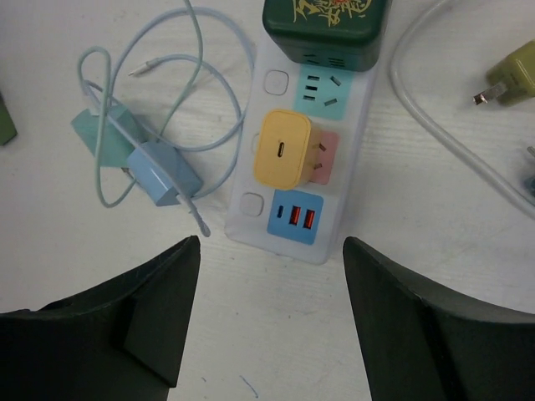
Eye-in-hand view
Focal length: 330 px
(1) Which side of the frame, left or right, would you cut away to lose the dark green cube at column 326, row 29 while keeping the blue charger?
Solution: right
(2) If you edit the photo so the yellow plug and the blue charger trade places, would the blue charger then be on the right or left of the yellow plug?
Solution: right
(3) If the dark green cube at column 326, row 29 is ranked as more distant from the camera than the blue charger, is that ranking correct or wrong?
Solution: wrong
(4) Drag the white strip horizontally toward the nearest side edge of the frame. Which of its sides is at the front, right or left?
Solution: right
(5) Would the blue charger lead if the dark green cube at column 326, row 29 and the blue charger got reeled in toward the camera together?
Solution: no
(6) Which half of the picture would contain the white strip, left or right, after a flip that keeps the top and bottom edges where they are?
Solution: left
